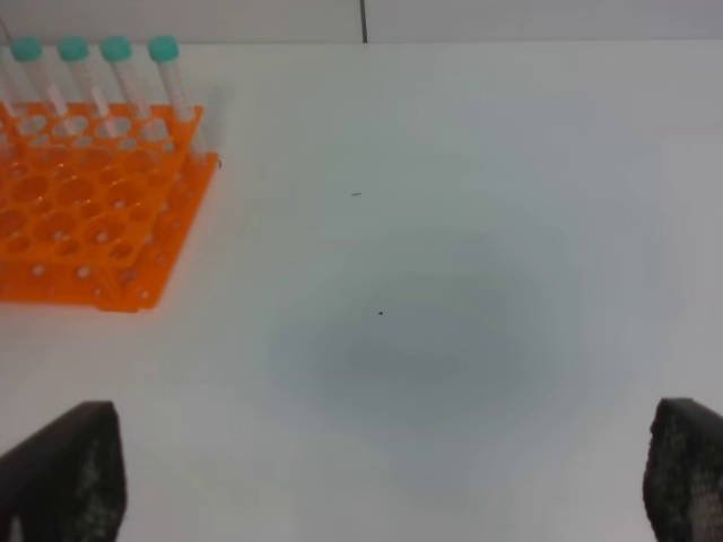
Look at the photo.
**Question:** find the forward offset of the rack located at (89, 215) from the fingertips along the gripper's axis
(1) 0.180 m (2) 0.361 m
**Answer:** 2

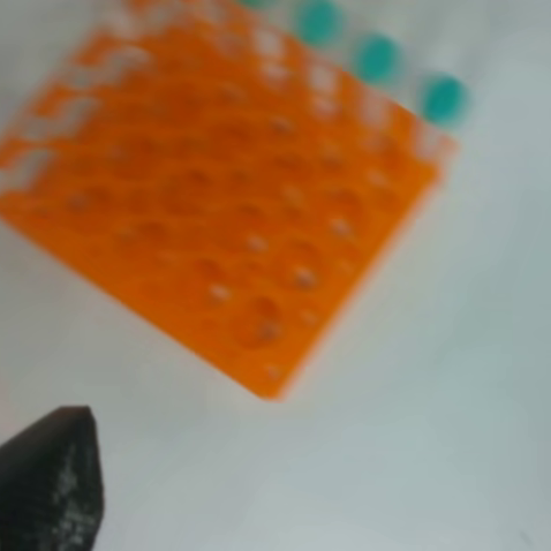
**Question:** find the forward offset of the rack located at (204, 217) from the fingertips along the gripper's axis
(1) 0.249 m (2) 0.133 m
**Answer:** 1

